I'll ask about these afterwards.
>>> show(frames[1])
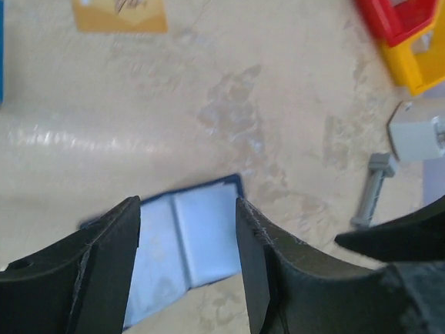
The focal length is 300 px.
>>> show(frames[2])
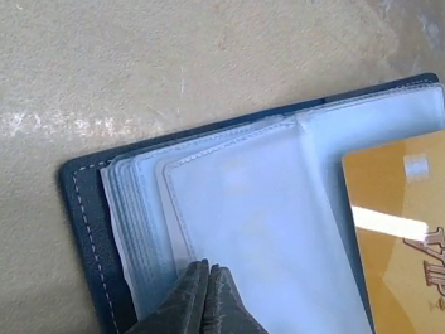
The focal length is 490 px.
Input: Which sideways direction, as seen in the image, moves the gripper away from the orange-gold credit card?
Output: Left.
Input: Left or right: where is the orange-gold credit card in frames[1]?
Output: Left.
